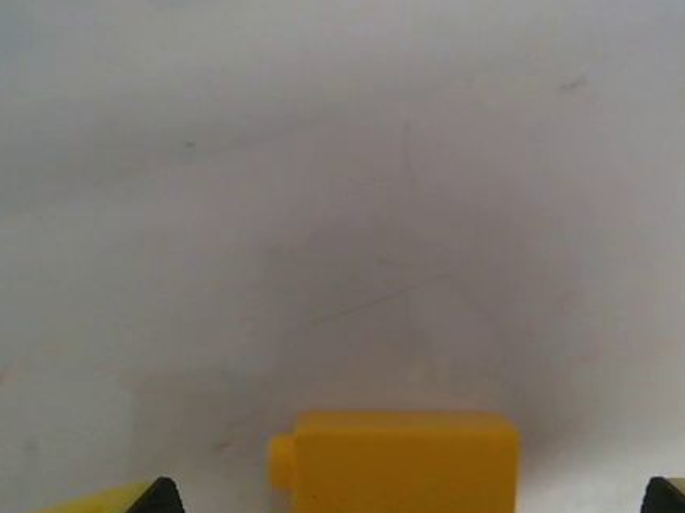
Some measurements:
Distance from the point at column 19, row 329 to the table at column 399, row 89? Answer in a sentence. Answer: Measured in 3D, the distance from the table at column 399, row 89 to the point at column 19, row 329 is 8.3 centimeters.
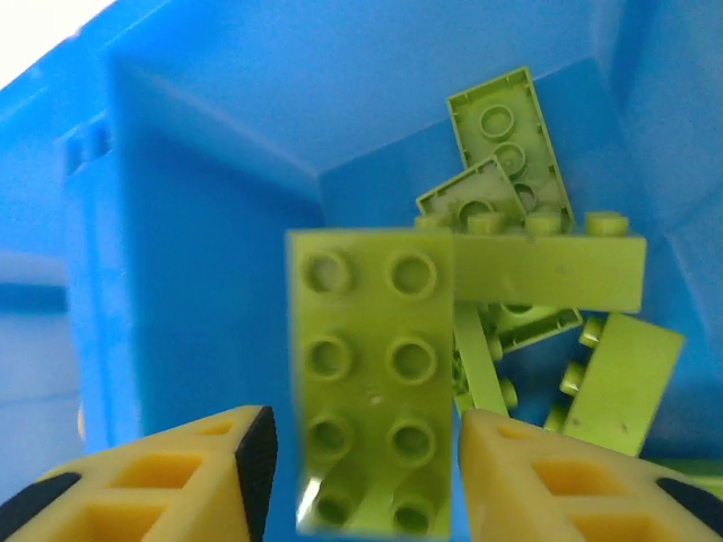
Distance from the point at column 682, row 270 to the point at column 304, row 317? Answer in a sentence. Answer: Measured in 3D, the distance from the point at column 304, row 317 to the point at column 682, row 270 is 13.2 centimeters.
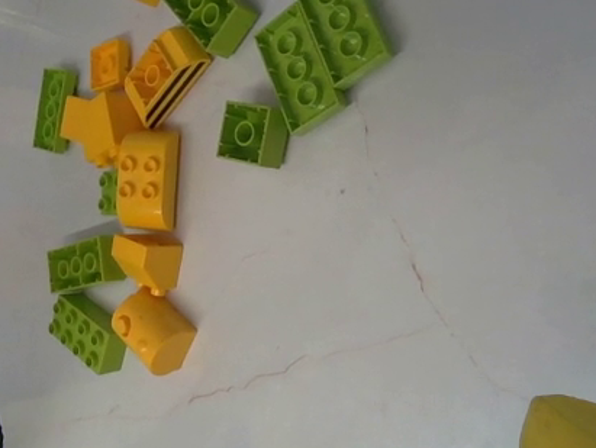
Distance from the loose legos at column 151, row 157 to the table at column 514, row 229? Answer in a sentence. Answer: Measured in 3D, the distance from the table at column 514, row 229 to the loose legos at column 151, row 157 is 20.7 centimeters.
